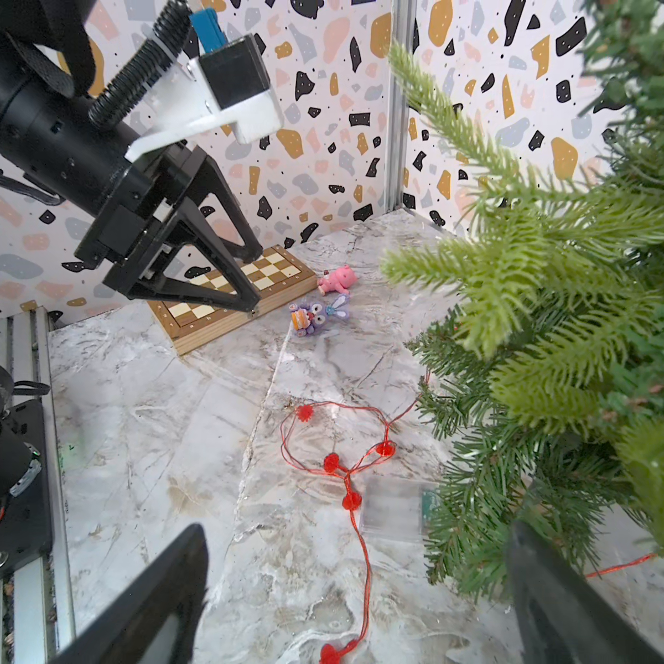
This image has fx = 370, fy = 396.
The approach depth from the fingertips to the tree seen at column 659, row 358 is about 2 inches.
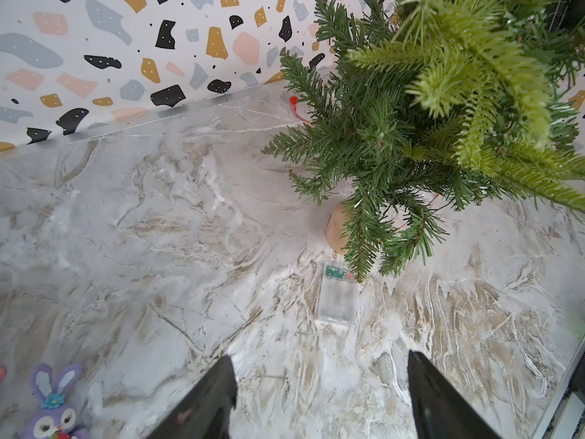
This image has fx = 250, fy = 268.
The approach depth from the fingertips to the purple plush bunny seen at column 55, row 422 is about 3 inches.
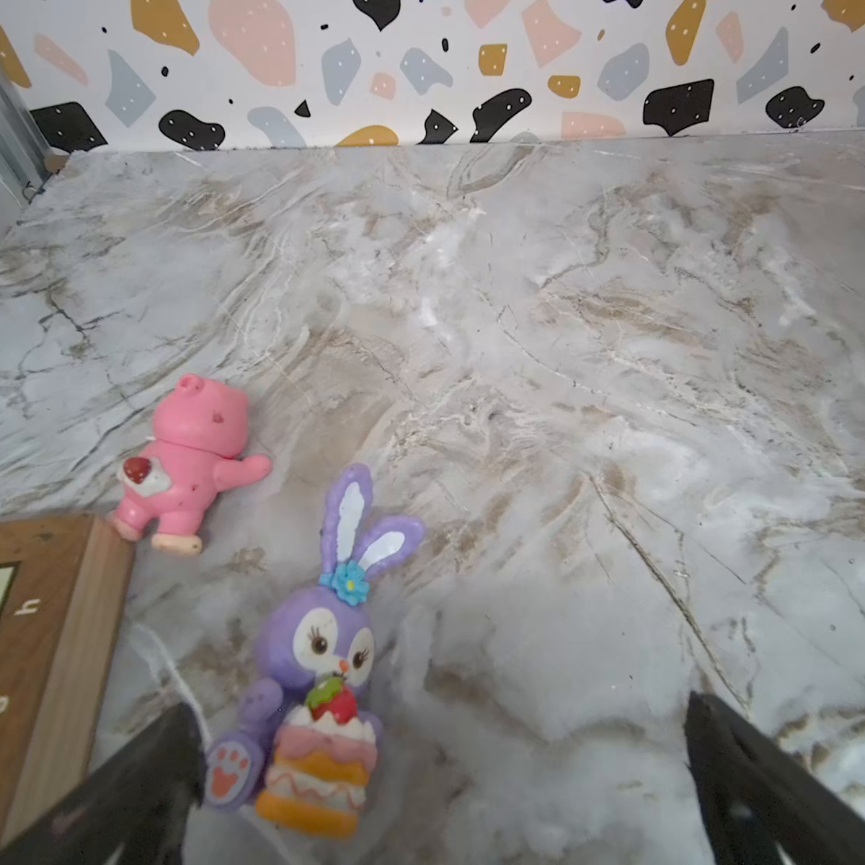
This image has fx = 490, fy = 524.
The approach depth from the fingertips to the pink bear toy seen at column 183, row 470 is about 4 inches.
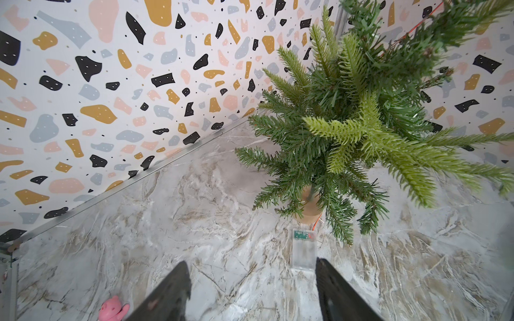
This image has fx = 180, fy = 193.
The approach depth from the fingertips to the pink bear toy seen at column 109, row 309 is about 5 inches.
